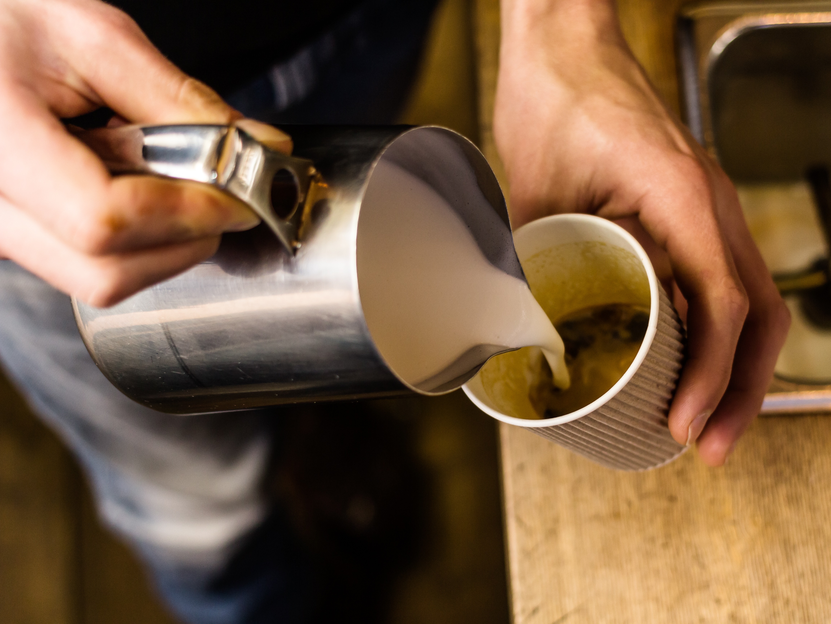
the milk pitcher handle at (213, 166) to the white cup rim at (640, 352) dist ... 15.1 cm.
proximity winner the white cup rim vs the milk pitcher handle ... The milk pitcher handle.
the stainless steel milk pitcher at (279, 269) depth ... 26.1 cm.
